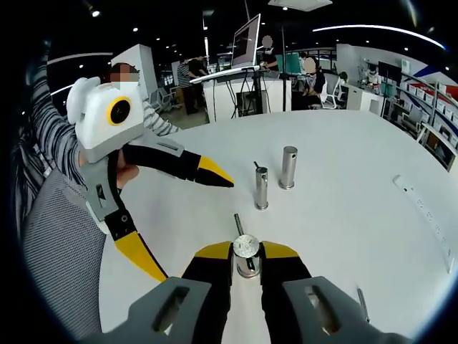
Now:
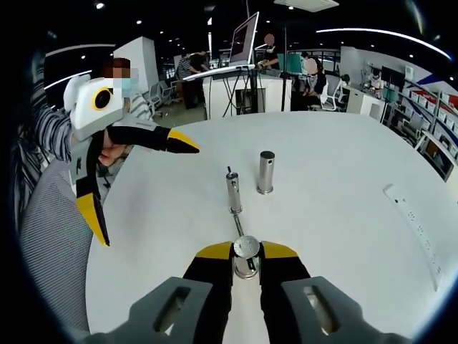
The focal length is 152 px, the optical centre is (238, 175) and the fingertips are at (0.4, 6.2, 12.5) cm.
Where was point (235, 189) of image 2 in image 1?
[265, 183]
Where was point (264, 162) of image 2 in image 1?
[287, 156]
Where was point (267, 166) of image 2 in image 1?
[290, 161]
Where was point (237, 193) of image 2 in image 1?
[266, 187]
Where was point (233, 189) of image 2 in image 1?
[263, 183]
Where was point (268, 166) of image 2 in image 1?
[291, 161]
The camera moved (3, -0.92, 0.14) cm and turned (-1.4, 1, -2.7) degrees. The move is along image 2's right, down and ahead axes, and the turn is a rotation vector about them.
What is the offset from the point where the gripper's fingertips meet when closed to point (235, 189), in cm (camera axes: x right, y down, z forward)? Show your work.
Match in image 1: (265, 183)
Lens distortion: small
Without the rotation = (265, 183) rotated by (1.4, -1, 2.7) degrees = (262, 180)
Shift in x = 262 - 235 = 27 px
Pixels from centre = 262 - 238 = 24 px
Depth = (focal length · move right - pixels from centre · move ahead) / shift = (152 · 3 - 24 · 0.14) / 27 = (456 - 3.36) / 27 = 452.64 / 27 = 16.8 cm
Right of the camera = (x - centre x) · depth / focal length = (235 - 238) · 16.8 / 152 = -0.3 cm
Down from the camera = (y - centre y) · depth / focal length = (189 - 175) · 16.8 / 152 = 1.5 cm
From the fingertips = (right, down, depth) - fingertips = (-0.3, 1.5, 16.8) - (0.4, 6.2, 12.5) = (-0.7, -4.7, 4.3) cm
Would closing now pinch that exact spot? no
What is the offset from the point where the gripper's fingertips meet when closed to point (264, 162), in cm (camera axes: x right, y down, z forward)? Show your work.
Match in image 1: (287, 156)
Lens distortion: too large to triangulate
Depth ≈ 19.4 cm
Right of the camera = (x - centre x) · depth / focal length = (264 - 238) · 19.4 / 152 = 3.3 cm
Down from the camera = (y - centre y) · depth / focal length = (162 - 175) · 19.4 / 152 = -1.7 cm
From the fingertips = (right, down, depth) - fingertips = (3.3, -1.7, 19.4) - (0.4, 6.2, 12.5) = (2.9, -7.9, 6.9) cm
Would closing now pinch that exact spot? no
